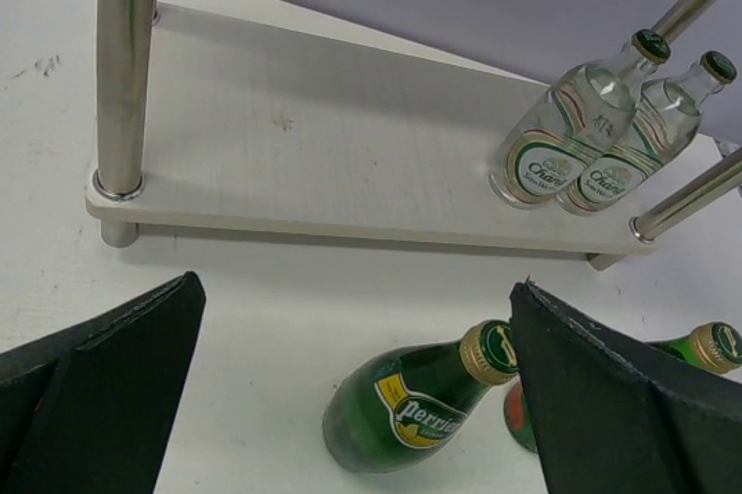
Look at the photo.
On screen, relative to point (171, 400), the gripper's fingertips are higher.
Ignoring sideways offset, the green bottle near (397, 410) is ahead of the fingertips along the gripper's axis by 1.1 in.
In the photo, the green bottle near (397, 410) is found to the right of the gripper.
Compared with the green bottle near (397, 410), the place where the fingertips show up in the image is higher.
